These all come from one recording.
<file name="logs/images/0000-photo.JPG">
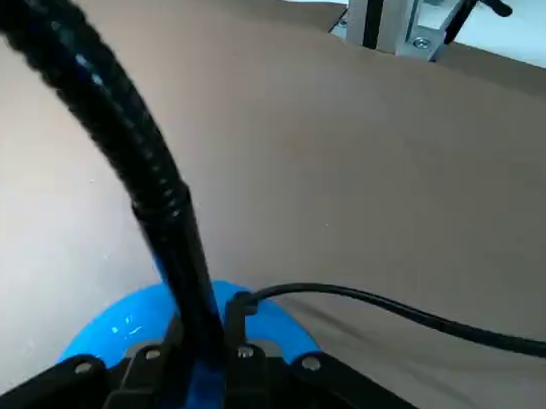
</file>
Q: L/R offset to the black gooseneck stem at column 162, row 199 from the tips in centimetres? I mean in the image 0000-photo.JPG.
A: left 0.5
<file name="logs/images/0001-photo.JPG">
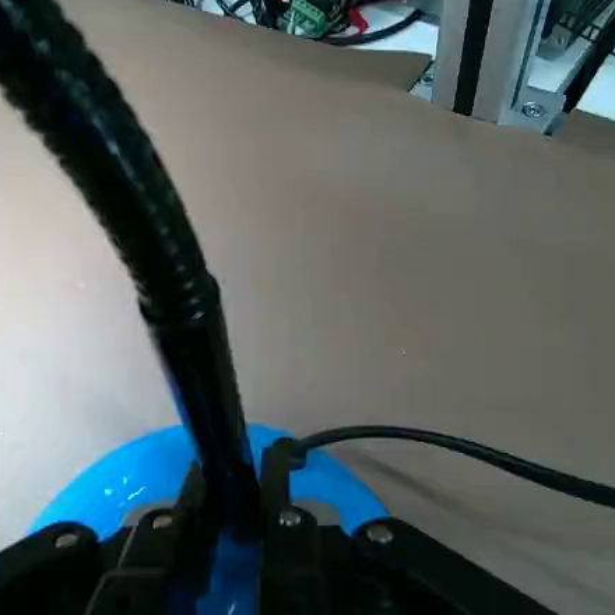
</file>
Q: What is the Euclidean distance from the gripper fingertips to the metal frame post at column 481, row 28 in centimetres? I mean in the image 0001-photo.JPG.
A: 22.4
